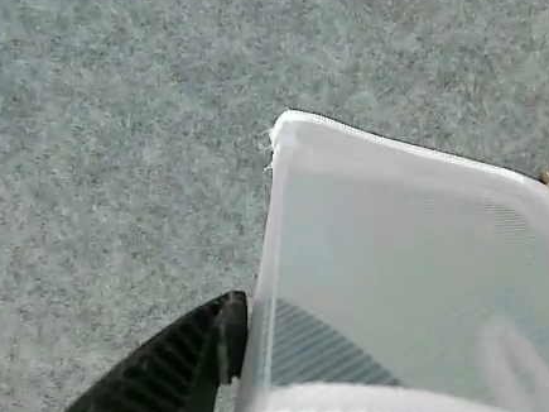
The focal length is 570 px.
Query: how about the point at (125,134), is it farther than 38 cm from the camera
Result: No.
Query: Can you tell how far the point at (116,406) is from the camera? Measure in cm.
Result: Estimated at 9.5 cm.
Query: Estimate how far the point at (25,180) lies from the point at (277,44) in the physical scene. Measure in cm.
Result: It comes to 12.6 cm.
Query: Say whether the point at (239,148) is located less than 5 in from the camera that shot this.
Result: No.
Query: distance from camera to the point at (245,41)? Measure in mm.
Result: Looks like 253 mm.
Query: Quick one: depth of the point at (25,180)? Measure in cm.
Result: Maybe 25.8 cm.
